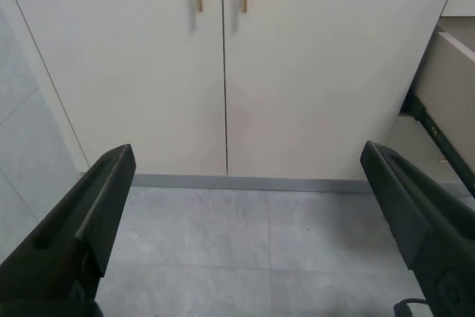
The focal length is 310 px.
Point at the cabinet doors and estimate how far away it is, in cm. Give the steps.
Position in the image: (228, 78)
Endpoints: (226, 85), (409, 85)
Apparent size = 409 - 226 = 183 px
Physical size: about 41.4 cm
Distance from the camera = focal length * physical size / apparent size = 310 * 41.4 / 183 = 70.1 cm
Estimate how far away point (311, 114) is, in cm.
75.7
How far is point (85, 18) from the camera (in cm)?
62.7
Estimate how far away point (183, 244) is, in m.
0.892
